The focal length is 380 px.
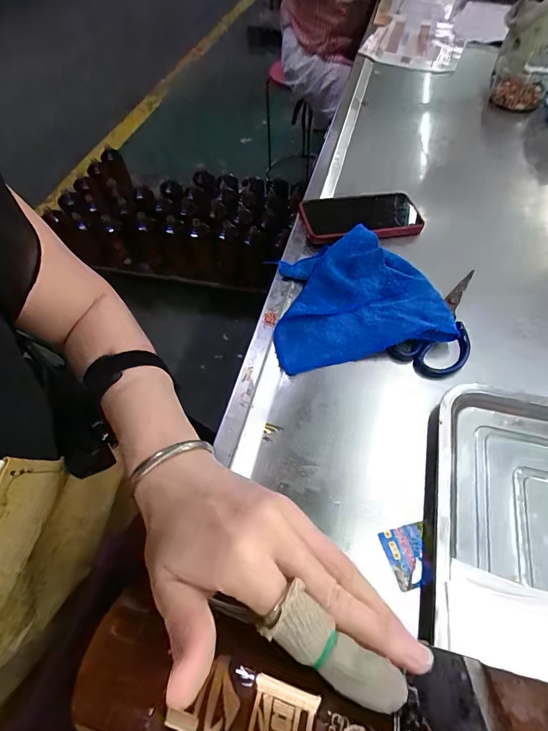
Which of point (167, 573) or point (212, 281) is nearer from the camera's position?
point (167, 573)

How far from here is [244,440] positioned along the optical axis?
0.36 meters

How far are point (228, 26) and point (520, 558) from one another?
263.8 cm

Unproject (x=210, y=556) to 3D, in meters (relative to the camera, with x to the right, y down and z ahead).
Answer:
(-0.030, 0.091, 0.180)

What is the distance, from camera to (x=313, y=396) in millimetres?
394

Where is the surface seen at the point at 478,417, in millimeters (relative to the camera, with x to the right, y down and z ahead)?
(203, 52, 373)

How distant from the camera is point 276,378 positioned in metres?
0.41

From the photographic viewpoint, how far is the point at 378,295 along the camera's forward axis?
453mm

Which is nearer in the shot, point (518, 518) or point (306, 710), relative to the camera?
point (306, 710)

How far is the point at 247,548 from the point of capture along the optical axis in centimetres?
17.5

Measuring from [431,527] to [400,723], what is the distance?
17.2 cm

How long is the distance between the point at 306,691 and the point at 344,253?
428 millimetres

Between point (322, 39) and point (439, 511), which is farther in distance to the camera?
point (322, 39)

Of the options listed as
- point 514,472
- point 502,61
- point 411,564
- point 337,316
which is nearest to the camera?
point 411,564

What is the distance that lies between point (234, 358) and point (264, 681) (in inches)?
44.82

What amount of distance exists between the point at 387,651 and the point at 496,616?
0.16 metres

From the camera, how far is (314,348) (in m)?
0.42

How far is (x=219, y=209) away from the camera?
1258 mm

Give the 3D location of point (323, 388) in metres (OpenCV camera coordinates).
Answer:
(0.052, 0.025, 0.399)

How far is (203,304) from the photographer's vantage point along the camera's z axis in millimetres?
1312

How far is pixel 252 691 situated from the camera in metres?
0.17

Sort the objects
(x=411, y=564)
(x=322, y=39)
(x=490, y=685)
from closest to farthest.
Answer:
1. (x=490, y=685)
2. (x=411, y=564)
3. (x=322, y=39)

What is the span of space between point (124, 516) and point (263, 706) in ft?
0.90
